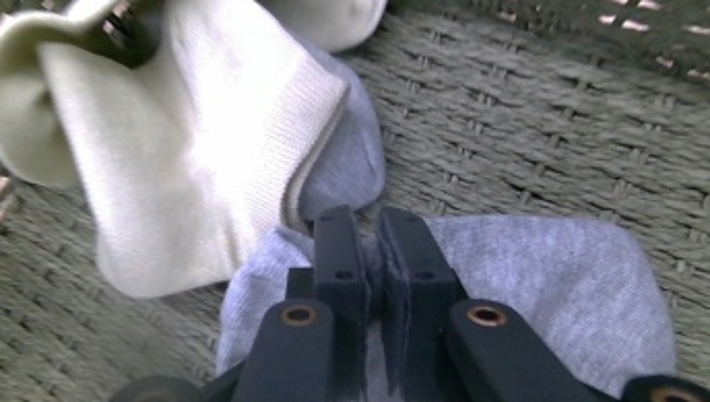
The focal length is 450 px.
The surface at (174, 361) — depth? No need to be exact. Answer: 16 centimetres
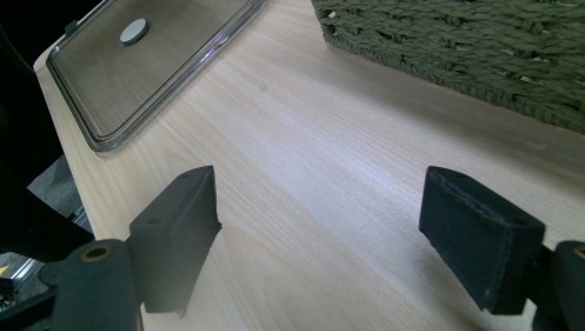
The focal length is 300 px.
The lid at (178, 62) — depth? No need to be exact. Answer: 27 centimetres
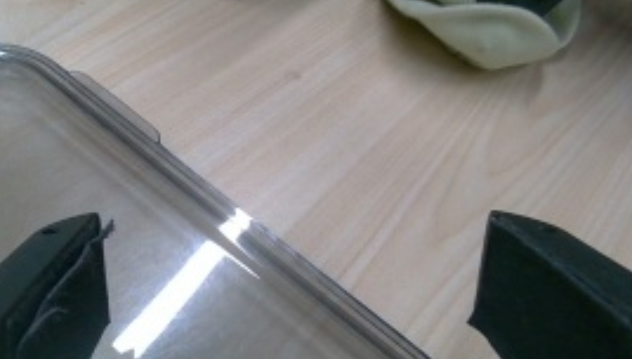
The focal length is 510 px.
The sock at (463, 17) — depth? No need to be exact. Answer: 22 centimetres
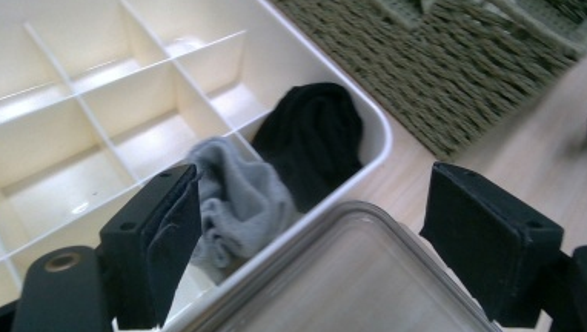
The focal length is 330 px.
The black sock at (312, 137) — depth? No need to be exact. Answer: 17 centimetres
